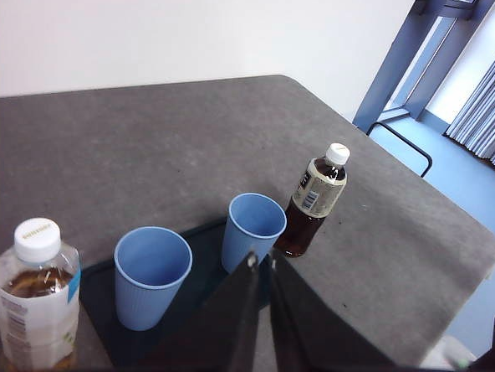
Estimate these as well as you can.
(1) The blue cup near (x=153, y=258) closer than 30 inches to the fingertips? Reply YES or NO.
Solution: YES
(2) The bottle near (x=324, y=179) closer than 40 inches to the fingertips? Reply YES or NO.
Solution: YES
(3) The cap near (x=38, y=241) closer than 20 inches to the fingertips? Reply YES or NO.
Solution: YES
